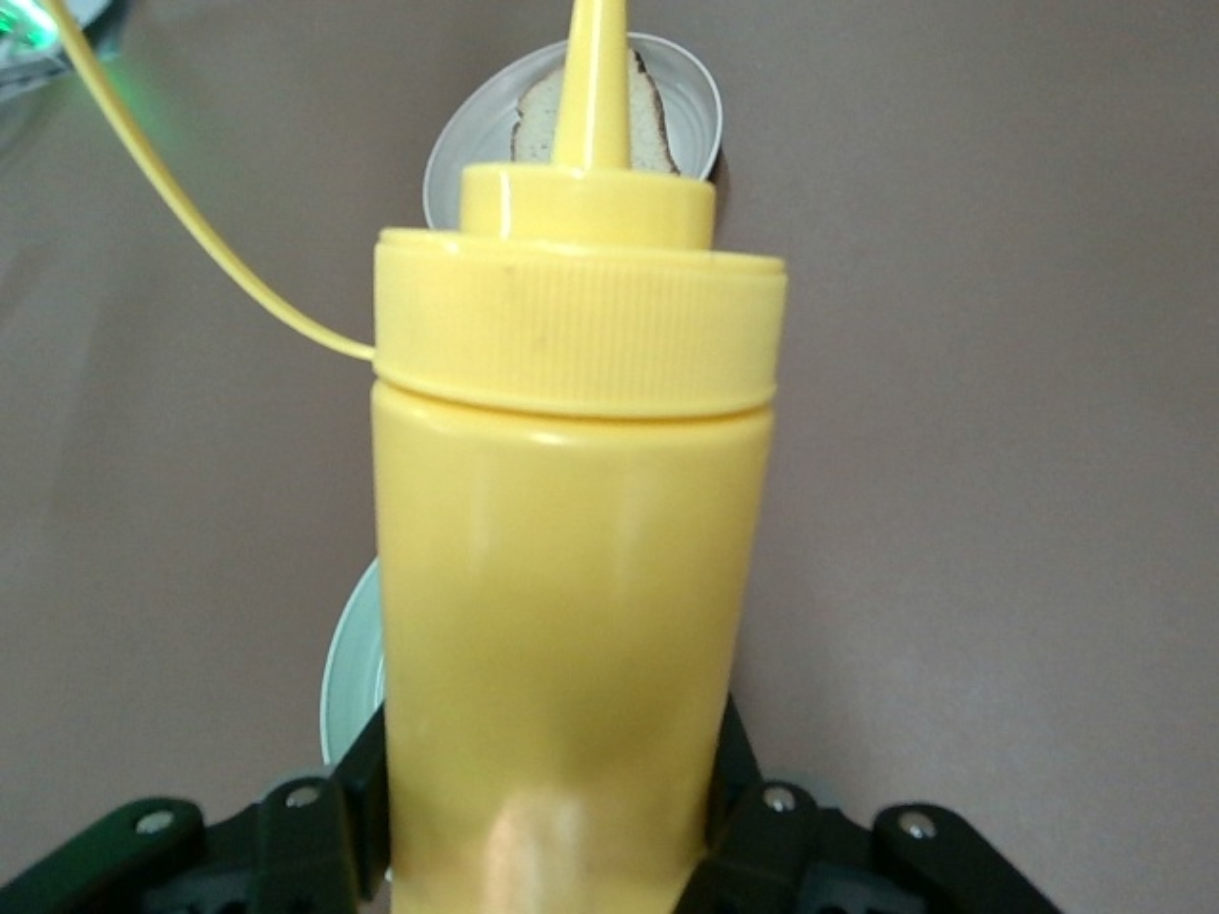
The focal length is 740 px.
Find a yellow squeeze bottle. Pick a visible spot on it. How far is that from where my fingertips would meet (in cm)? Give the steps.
Where the fingertips would meet: at (565, 728), depth ≈ 16.4 cm
Yellow squeeze bottle: at (574, 362), depth ≈ 7.8 cm
Forward = object depth − fingertip depth = 7.8 − 16.4 = -8.6 cm
Right of the fingertips ≈ 0.7 cm
Down from the fingertips ≈ -7.0 cm
Distance = √(forward² + right² + down²) = √((-8.6)² + 0.7² + (-7.0)²) = 11.1 cm
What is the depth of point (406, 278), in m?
0.082
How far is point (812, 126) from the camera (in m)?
0.436
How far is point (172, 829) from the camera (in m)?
0.104
